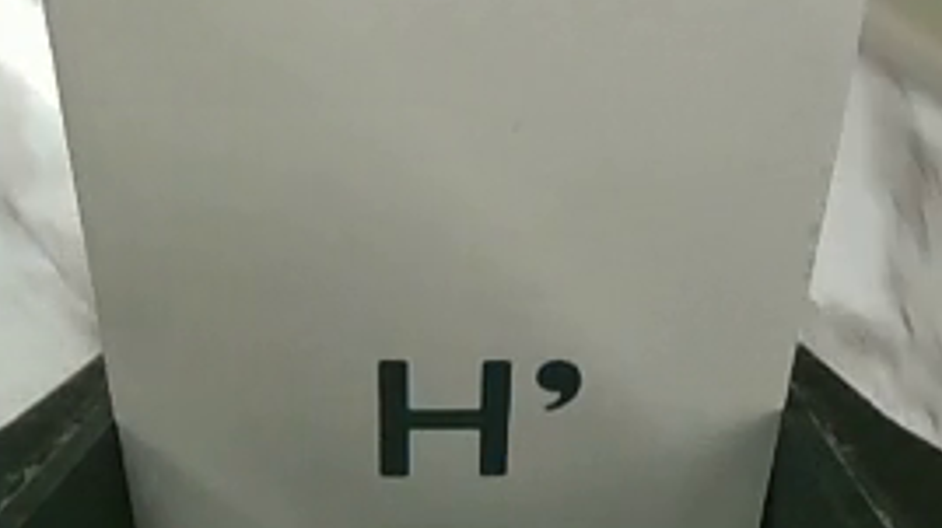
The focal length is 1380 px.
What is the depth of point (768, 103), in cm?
9.9
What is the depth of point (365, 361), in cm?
11.0
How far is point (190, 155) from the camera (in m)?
0.10
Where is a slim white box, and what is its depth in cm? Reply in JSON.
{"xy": [456, 40], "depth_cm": 9.5}
